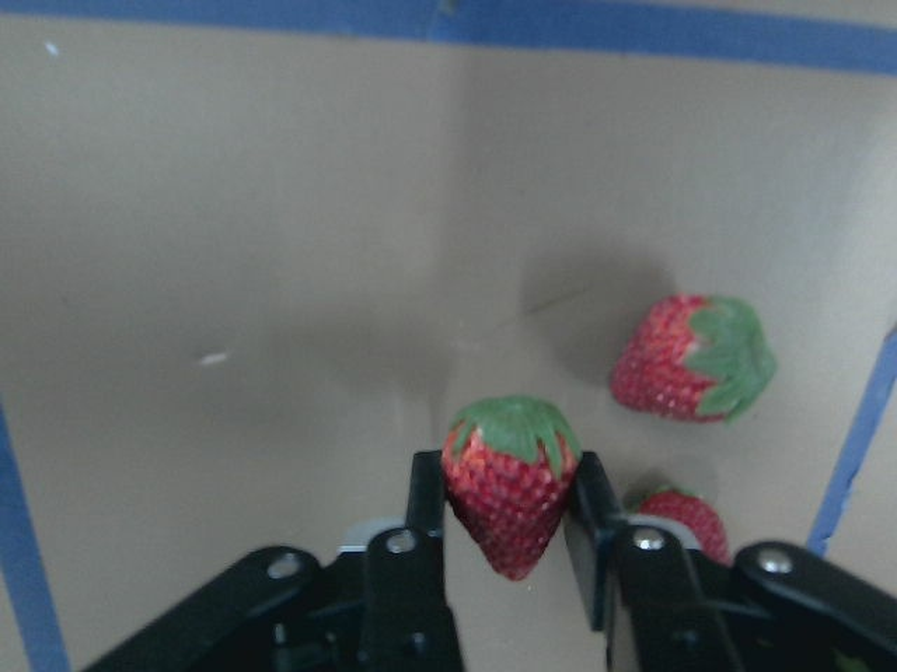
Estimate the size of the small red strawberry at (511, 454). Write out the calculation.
Real size ≈ 3.6 cm
Edge pixels: (481, 547), (530, 398)
Apparent size = √((530 - 481)² + (547 - 398)²) = 157 px
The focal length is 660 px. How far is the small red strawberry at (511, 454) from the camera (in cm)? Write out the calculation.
Distance = focal length × real size / apparent size = 660 × 3.6 / 157 = 15.1 cm
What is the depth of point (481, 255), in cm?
15.2
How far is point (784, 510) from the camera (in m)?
0.211
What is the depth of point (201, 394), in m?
0.153
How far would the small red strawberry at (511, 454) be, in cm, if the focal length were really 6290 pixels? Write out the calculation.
Distance = focal length × real size / apparent size = 6290 × 3.6 / 157 = 144.2 cm
